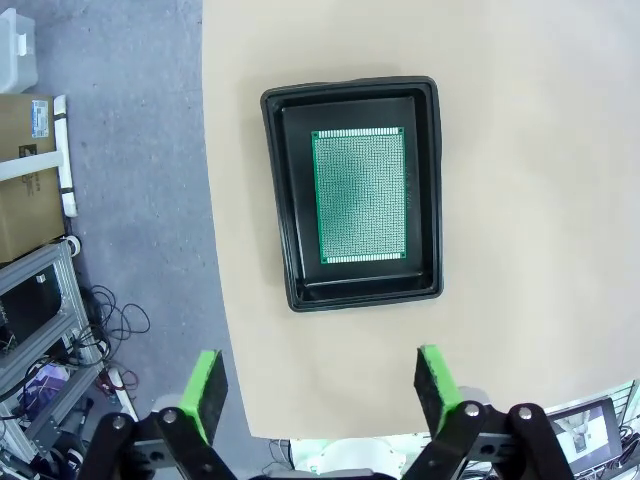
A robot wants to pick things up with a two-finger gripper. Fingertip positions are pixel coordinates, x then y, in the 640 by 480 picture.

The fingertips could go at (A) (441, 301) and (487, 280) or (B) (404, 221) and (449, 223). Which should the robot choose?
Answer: B

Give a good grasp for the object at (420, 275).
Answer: [[408, 190], [444, 188]]

